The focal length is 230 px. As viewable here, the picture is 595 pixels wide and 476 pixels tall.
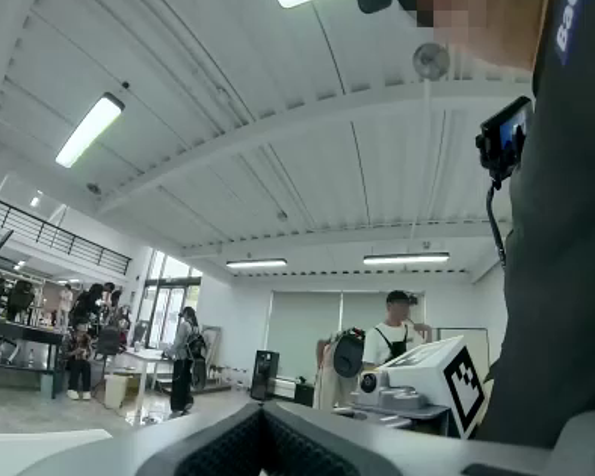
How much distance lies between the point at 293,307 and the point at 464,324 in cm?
366.1

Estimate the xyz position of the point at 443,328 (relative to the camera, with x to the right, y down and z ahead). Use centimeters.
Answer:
(295.7, 163.4, 401.8)

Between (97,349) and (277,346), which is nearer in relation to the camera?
(97,349)

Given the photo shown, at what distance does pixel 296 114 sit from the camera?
68.58 inches

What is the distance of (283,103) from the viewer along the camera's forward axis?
1.74 meters

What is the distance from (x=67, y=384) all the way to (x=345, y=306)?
17.379 ft

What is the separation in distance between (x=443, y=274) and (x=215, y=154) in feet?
15.32

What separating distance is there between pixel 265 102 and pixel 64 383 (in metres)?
4.15

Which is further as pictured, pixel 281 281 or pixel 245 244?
pixel 281 281

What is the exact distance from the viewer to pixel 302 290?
5174 millimetres

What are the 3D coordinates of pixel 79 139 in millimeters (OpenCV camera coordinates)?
(-1810, -988, 1451)

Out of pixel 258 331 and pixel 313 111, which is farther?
pixel 258 331

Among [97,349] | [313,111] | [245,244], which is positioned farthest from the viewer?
[245,244]

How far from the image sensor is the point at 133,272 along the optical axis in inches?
208.16

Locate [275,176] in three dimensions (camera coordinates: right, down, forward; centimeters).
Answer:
(-22.3, -67.0, 248.8)

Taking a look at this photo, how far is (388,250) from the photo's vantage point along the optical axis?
3.81m

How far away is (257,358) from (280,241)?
2.61 metres

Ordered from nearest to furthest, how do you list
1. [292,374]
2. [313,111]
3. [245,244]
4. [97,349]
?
[313,111] → [97,349] → [245,244] → [292,374]

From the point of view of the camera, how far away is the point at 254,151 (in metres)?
2.19

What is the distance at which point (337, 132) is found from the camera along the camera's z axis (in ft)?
6.41

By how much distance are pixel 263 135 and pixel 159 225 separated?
281.1cm

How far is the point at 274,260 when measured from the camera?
3.79 metres

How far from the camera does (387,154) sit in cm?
211.3
